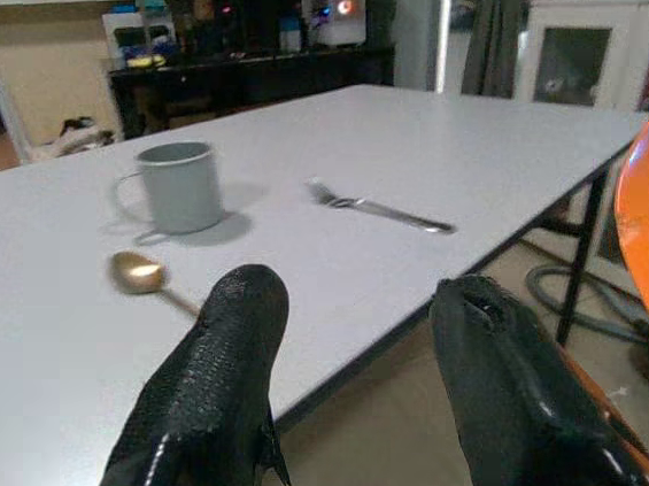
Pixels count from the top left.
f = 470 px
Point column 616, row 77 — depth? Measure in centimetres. Approximately 123.6 centimetres
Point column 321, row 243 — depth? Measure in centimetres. Approximately 45.6 centimetres
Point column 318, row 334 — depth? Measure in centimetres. Approximately 33.4 centimetres
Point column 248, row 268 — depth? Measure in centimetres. Approximately 9.8 centimetres
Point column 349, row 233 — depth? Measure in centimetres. Approximately 47.0 centimetres
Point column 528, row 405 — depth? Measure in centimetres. Approximately 6.3 centimetres
